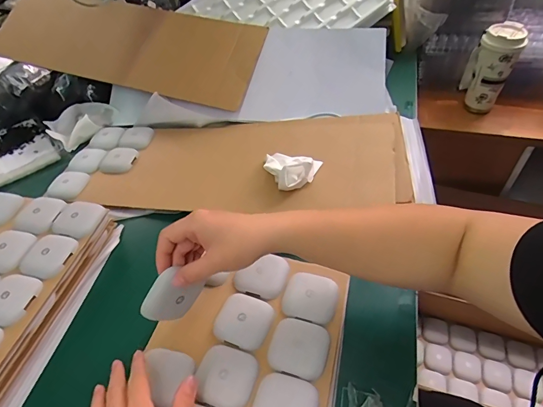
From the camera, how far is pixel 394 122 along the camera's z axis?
2.155 feet

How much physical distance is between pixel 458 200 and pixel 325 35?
56.2 cm

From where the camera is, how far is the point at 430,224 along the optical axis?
37.2cm

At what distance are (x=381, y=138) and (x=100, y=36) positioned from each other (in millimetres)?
619

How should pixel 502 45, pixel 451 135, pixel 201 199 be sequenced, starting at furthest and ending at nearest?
pixel 451 135, pixel 502 45, pixel 201 199

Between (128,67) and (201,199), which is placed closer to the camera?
(201,199)

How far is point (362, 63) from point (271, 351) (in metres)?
0.622

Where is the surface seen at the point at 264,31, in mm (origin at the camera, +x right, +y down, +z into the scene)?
(-15, -373, 800)

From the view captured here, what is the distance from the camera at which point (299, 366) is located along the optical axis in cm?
41.3

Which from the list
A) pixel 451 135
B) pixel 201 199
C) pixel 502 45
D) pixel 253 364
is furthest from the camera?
pixel 451 135

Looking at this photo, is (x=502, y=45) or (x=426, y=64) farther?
(x=426, y=64)

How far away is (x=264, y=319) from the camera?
0.452m

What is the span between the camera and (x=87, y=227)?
0.543m

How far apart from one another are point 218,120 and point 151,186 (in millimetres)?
206

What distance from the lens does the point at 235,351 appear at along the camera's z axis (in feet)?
1.406

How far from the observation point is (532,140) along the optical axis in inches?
33.01

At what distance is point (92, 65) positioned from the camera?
817mm

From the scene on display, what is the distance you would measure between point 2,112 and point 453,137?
1.026 meters

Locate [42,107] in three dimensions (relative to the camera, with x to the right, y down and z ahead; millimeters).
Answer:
(-506, -213, 815)

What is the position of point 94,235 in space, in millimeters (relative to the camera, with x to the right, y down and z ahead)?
(-263, 47, 550)

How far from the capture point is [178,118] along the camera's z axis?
2.512 feet

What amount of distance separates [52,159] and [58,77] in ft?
0.658

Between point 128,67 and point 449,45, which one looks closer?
point 128,67
